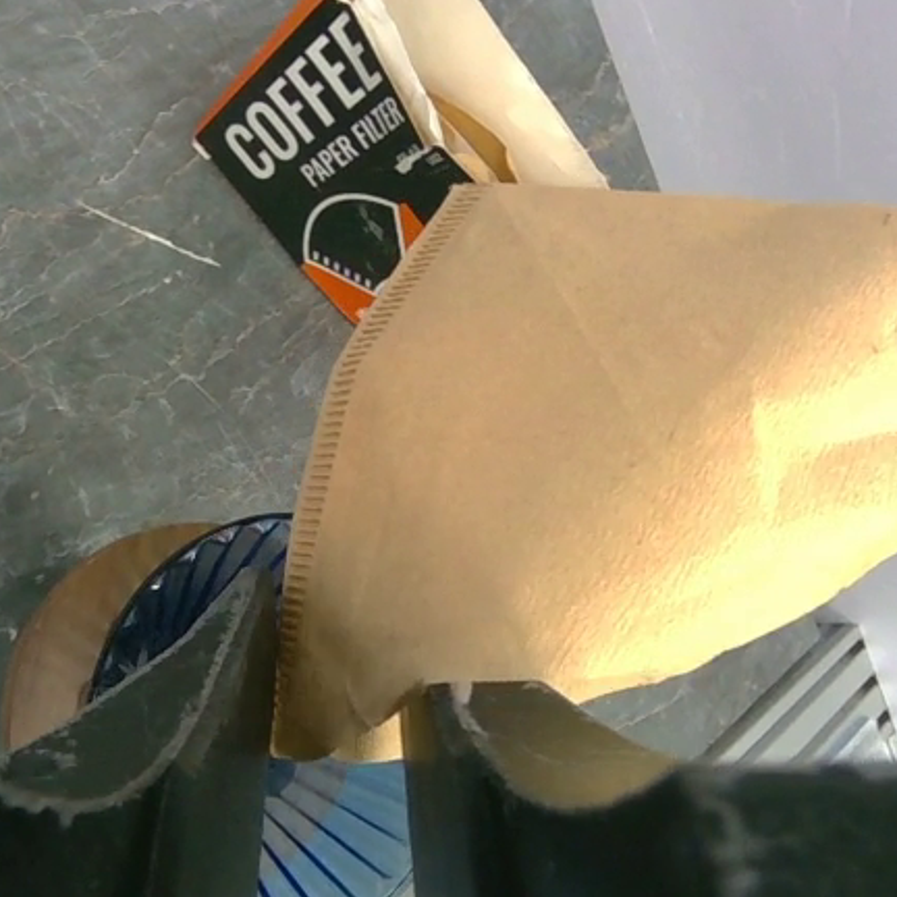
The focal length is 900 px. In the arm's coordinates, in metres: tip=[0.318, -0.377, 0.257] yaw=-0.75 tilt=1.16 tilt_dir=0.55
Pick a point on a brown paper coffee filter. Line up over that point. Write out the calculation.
Brown paper coffee filter: at (682, 395)
Going straight down, the gripper lands at: (332, 588)
Error right in the image ≈ 0.018 m
Error up in the image ≈ 0.021 m
Image right, in the arm's axes = (cos(yaw), sin(yaw)) = (cos(-0.75), sin(-0.75)) = (0.732, -0.682)
Image up, in the arm's axes = (-sin(yaw), cos(yaw)) = (0.682, 0.732)
Move = error right * image right + error up * image up = 0.018 * (0.732, -0.682) + 0.021 * (0.682, 0.732) = (0.027, 0.003) m
New position = tip + move = (0.318, -0.377) + (0.027, 0.003) = (0.345, -0.374) m
Length of the move = sqrt(0.027^2 + 0.003^2) = 0.027 m
Lined up before moving (within 0.02 m)? 0.027 >= 0.02, so no
